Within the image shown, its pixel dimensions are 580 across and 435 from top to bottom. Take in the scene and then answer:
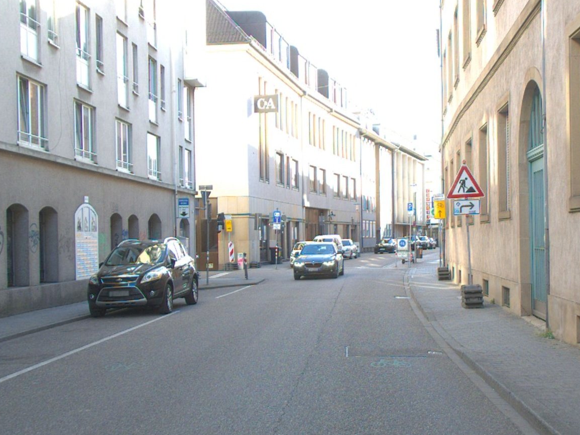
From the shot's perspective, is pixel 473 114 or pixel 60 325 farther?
pixel 473 114

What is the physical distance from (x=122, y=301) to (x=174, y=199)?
1417 cm

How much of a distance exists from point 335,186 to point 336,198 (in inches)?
53.2

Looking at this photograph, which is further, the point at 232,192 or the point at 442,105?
the point at 232,192

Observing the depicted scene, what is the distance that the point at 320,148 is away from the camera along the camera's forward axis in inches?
2634

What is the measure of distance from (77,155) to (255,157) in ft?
88.3

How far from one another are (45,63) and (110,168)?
4.88 m

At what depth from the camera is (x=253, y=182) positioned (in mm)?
48300

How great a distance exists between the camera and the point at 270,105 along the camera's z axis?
48.3m

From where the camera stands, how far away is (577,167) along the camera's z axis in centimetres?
1065

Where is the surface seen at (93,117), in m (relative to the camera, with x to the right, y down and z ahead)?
(-5.61, -2.71, 23.72)

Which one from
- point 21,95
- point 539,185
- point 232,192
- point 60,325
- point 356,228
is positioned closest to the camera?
point 539,185

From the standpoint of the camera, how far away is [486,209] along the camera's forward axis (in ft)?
65.4

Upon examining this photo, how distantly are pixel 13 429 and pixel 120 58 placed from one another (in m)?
20.4

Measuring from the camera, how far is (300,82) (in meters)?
63.9

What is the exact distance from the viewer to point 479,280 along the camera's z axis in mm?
20694

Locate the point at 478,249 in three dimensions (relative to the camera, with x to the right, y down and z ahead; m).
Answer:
(4.94, 0.80, 20.96)

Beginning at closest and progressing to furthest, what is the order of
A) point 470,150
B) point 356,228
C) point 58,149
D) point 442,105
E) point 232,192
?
1. point 58,149
2. point 470,150
3. point 442,105
4. point 232,192
5. point 356,228

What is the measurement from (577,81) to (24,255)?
1334 cm

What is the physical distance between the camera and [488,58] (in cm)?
1879

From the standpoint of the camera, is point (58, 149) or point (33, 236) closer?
point (33, 236)

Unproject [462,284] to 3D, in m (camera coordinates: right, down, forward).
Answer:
(5.44, 1.99, 25.17)

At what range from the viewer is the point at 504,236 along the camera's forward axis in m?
16.9
